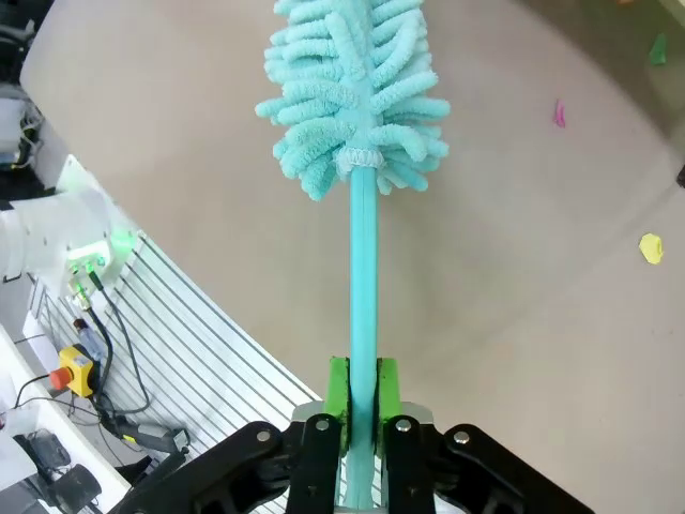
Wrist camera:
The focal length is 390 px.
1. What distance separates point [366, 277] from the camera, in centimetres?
Approximately 12.5 cm.
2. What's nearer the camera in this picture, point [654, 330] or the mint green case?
I can't answer that: there isn't a mint green case in the photo.
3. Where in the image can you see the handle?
[364, 288]
